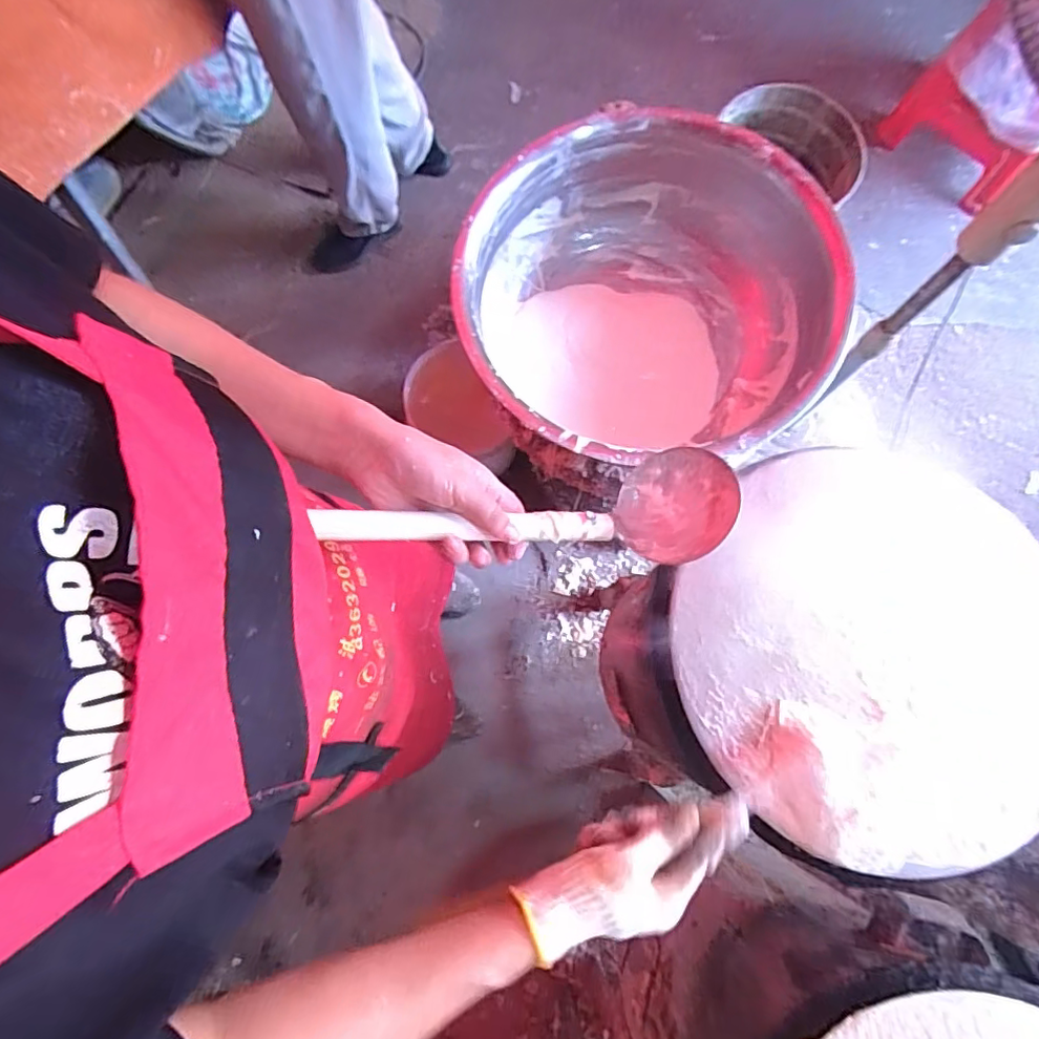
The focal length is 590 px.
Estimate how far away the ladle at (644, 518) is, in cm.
42.5
